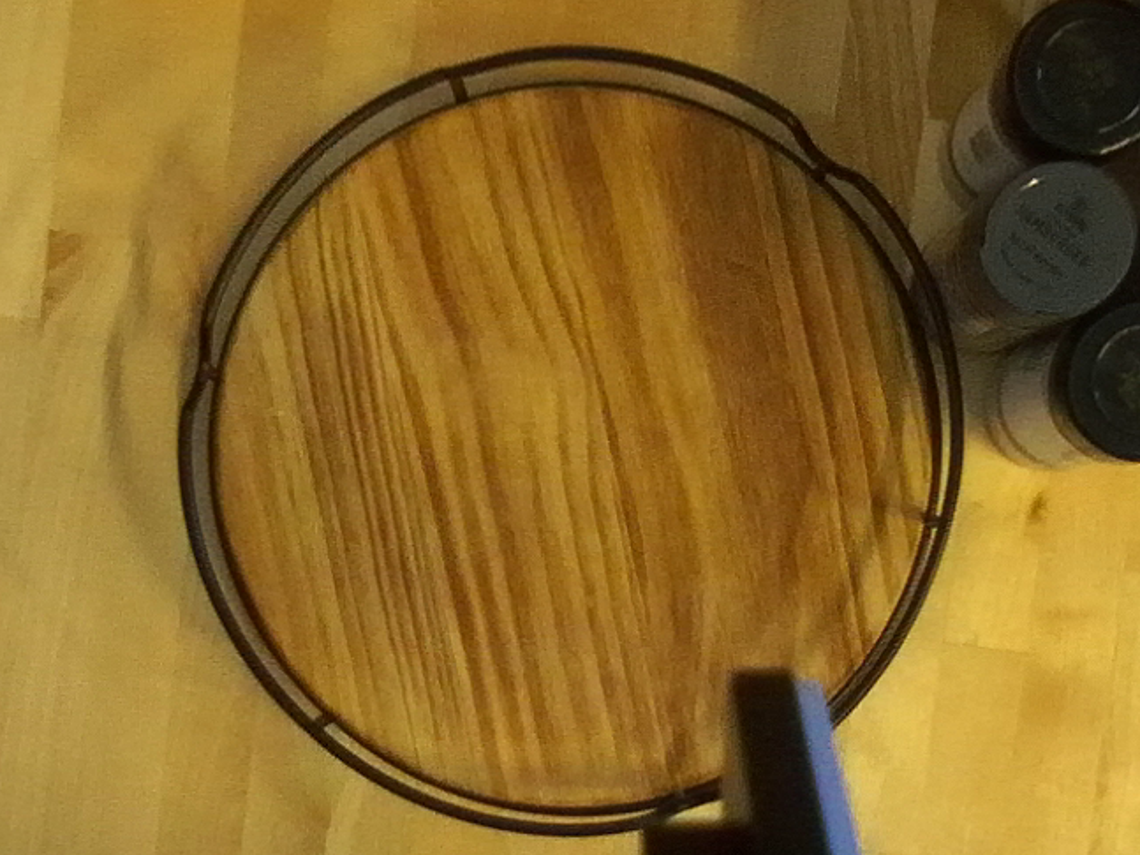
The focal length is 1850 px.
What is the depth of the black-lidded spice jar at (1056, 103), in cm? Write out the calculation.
True size ≈ 4.0 cm
Edges: (1030, 17), (1073, 157)
Size in the image = √((1073 - 1030)² + (157 - 17)²) = 146 px
Depth = focal length × true size / size in the image = 1850 × 4.0 / 146 = 50.7 cm
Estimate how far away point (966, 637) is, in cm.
61.2
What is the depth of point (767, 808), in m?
0.125
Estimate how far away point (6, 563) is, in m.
0.617
